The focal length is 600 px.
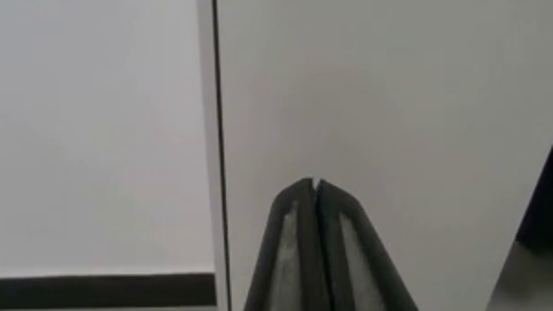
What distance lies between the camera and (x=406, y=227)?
451mm

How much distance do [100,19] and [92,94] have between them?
0.286ft

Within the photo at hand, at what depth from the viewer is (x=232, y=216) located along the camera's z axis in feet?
1.414

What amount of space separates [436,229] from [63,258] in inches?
21.65

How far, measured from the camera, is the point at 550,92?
1.278ft

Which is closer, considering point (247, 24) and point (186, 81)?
point (247, 24)

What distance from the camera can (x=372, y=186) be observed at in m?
0.424

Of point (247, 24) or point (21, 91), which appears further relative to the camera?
point (21, 91)

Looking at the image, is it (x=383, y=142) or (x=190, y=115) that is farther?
(x=190, y=115)

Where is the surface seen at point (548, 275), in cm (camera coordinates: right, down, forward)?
(35.3, 15.5, 77.3)

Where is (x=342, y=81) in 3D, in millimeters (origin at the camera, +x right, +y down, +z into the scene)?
(40, -43, 374)

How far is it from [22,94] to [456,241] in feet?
1.574

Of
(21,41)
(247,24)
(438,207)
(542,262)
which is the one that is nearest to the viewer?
(247,24)

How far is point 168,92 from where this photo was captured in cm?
67.0

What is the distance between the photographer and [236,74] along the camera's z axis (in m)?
0.365

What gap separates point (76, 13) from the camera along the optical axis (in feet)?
2.020

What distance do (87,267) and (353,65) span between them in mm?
585

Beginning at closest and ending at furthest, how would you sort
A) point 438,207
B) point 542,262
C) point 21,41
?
point 438,207, point 21,41, point 542,262

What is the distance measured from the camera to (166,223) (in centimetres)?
78.3

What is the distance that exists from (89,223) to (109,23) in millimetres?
280

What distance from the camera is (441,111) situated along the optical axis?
15.44 inches

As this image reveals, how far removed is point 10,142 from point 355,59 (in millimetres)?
489

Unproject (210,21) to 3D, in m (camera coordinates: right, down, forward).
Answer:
(-0.036, -0.073, 0.342)
